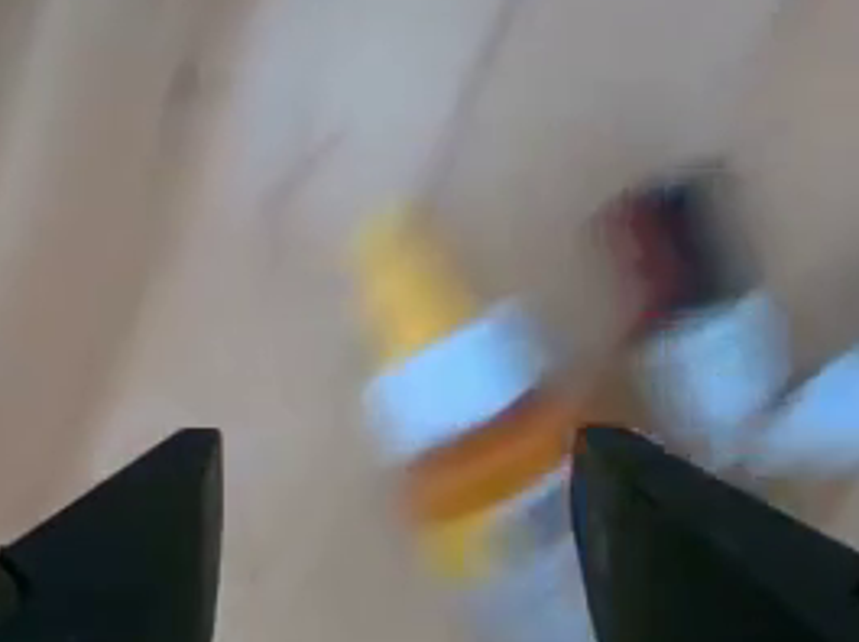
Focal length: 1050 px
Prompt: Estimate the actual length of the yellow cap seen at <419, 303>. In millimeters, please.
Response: Somewhere around 23 mm.

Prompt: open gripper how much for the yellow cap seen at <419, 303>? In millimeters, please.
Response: Around 16 mm, I'd say.

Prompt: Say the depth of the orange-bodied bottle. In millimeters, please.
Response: Its depth is about 171 mm.

